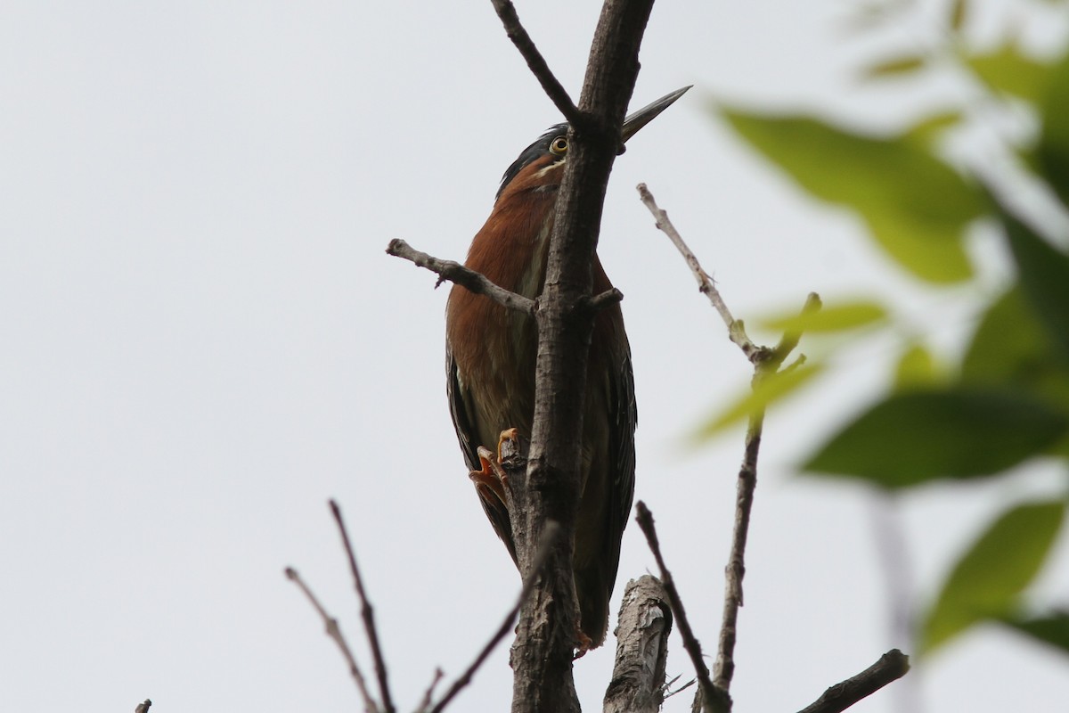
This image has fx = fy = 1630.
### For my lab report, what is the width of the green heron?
~87 millimeters

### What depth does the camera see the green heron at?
~743 millimeters

